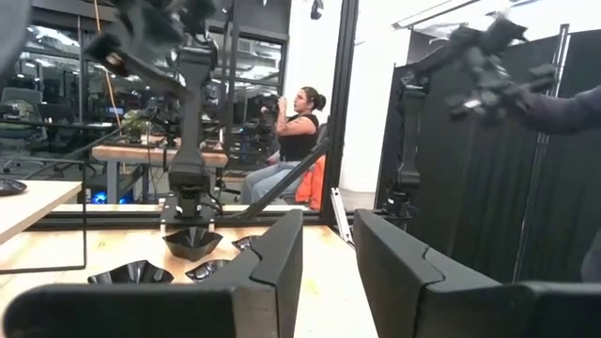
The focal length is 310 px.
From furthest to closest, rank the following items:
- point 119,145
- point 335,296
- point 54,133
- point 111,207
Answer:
1. point 54,133
2. point 119,145
3. point 111,207
4. point 335,296

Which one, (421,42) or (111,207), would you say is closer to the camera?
(111,207)

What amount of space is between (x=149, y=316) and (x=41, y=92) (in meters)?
4.70

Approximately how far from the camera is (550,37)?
1.81 metres

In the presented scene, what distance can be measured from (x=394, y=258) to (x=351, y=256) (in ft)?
2.05

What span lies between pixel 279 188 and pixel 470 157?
6.404 feet

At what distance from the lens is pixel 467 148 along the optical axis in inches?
89.04

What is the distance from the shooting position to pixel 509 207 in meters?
1.96

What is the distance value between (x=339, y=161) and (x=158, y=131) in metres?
1.84

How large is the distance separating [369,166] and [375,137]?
1.204 feet

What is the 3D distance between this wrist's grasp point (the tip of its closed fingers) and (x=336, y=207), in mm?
709

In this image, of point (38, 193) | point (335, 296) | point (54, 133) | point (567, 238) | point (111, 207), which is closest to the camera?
point (38, 193)

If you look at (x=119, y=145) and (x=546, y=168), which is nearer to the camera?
(x=546, y=168)

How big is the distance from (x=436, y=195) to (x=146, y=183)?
2442 millimetres

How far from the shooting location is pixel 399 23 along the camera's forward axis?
136.10 inches

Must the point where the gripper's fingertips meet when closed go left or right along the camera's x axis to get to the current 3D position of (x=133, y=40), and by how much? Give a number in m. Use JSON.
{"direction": "left", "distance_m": 0.224}

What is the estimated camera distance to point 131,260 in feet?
1.85

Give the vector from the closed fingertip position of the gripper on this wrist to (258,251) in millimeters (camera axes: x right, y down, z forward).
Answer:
(-21, 0, -37)

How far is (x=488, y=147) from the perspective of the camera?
2116mm

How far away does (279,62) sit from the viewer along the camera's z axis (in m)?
4.37

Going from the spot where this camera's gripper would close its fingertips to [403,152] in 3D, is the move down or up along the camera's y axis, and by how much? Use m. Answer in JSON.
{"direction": "up", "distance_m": 0.077}

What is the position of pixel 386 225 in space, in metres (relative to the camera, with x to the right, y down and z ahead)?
(0.025, 0.016, 0.090)

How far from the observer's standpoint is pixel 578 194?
1.65 meters

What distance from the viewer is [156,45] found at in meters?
0.41

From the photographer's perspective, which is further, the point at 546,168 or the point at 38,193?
the point at 546,168

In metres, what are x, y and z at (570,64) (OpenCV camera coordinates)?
(1.517, -0.615, 1.707)

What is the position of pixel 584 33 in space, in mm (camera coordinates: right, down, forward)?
(1547, -766, 1658)
